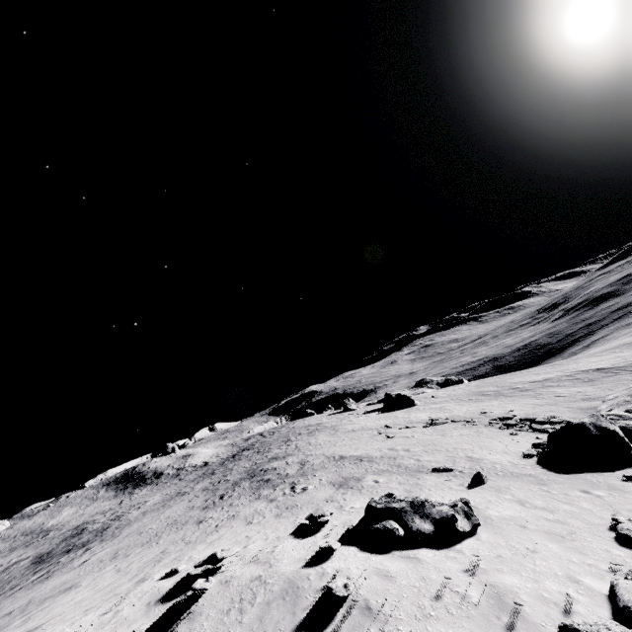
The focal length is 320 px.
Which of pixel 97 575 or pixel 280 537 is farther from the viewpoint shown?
pixel 97 575

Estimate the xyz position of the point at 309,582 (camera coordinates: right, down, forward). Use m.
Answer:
(-0.15, 6.03, 7.16)

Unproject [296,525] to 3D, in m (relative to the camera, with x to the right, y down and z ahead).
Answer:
(-0.74, 8.08, 12.16)

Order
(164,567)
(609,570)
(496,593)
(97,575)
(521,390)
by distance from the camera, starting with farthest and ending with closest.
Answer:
(521,390), (97,575), (164,567), (609,570), (496,593)

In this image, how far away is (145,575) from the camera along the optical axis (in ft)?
34.9

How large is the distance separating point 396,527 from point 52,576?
23.1 metres

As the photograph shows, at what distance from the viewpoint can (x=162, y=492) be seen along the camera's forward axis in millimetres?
43812

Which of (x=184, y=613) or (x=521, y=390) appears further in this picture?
(x=521, y=390)

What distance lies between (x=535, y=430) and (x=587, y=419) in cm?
796

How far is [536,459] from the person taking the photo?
16594 mm

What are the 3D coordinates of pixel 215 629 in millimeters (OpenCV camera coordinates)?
(-2065, 6461, 6512)

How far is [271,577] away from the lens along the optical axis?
306 inches

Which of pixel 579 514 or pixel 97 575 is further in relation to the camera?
pixel 97 575

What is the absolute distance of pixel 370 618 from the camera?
5883 mm

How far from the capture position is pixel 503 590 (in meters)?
6.28

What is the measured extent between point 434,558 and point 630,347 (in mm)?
62602

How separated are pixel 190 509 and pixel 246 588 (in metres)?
19.2

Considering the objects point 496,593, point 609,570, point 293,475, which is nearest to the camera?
point 496,593

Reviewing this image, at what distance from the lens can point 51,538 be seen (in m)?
40.5

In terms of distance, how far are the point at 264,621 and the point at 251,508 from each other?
1240 centimetres

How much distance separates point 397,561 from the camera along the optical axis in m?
7.65

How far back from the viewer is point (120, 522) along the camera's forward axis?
105 ft

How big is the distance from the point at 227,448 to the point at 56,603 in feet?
199
